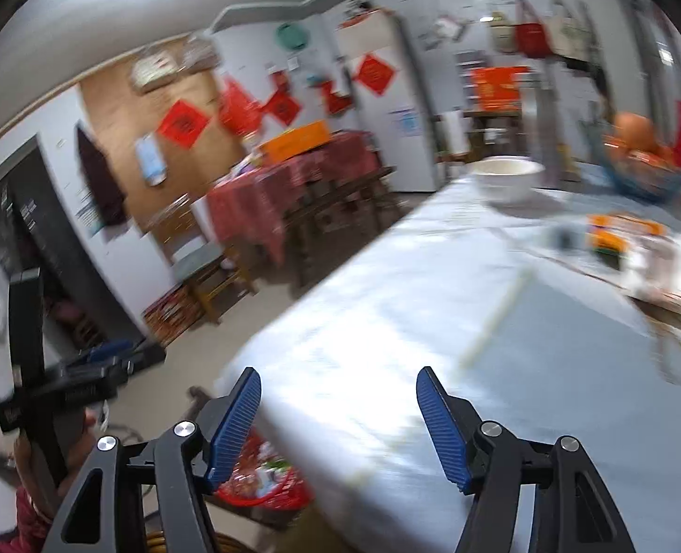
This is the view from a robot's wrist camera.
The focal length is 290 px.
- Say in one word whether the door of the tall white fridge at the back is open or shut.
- Shut
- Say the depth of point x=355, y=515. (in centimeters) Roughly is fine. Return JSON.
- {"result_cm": 13}
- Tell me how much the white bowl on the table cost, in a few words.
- Can't tell from the photo.
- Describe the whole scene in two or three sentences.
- A room in a home is seen at a tilt, with a large table under a pale cover in the foreground holding a white bowl and some other items. Behind it are a table with a red cloth, a wooden chair and a tall white fridge, with red diamond-shaped decorations around the room. Black gripper fingers with blue pads show at the bottom, and another gripper is held at the left.
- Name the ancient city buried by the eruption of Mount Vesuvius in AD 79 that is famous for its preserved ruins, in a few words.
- Pompeii
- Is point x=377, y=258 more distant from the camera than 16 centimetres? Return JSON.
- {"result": true}
